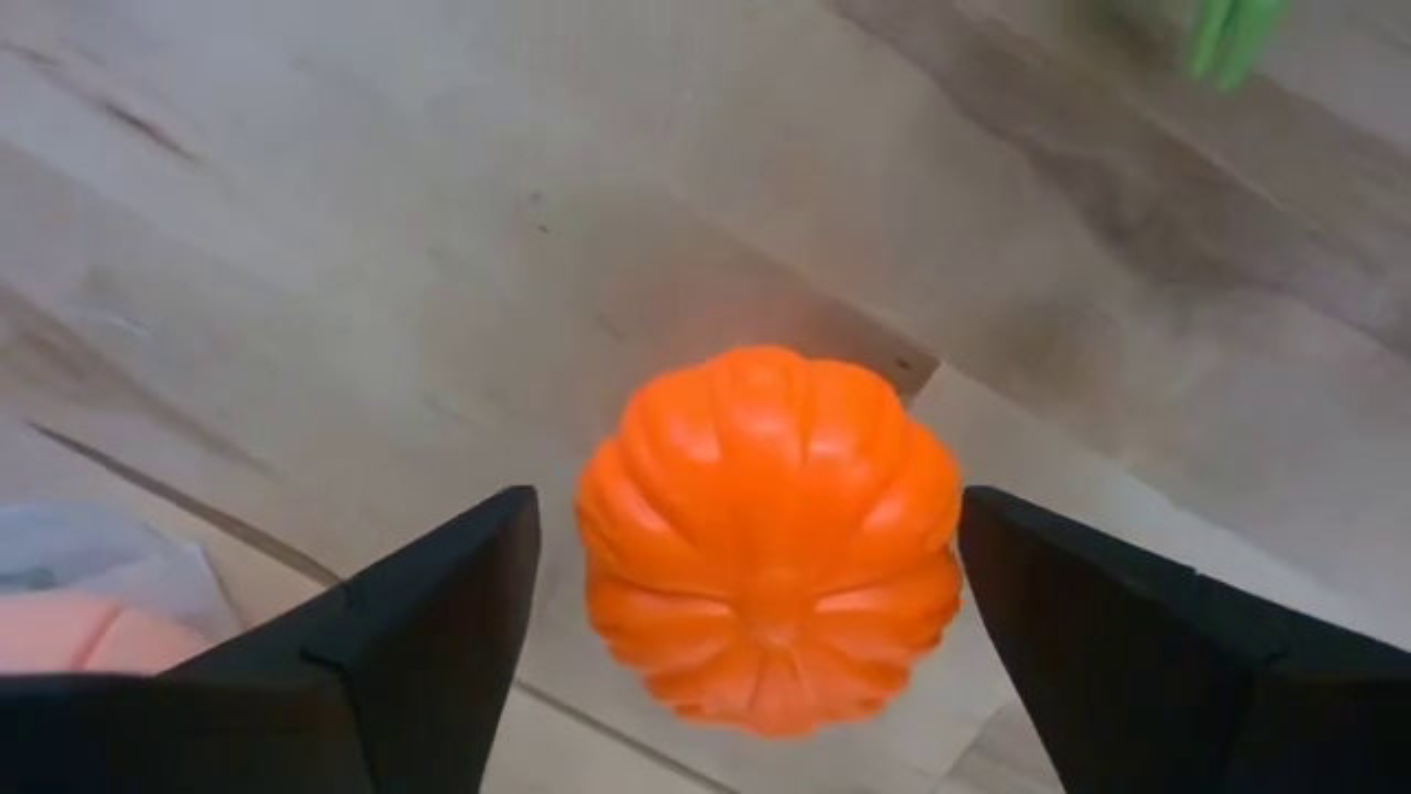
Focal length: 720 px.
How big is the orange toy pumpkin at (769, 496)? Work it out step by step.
True size ≈ 4.9 cm
Endpoints: (769, 349), (769, 735)
Apparent size = 735 - 349 = 386 px
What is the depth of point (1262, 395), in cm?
11.1
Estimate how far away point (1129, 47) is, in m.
0.10
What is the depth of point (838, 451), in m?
0.08
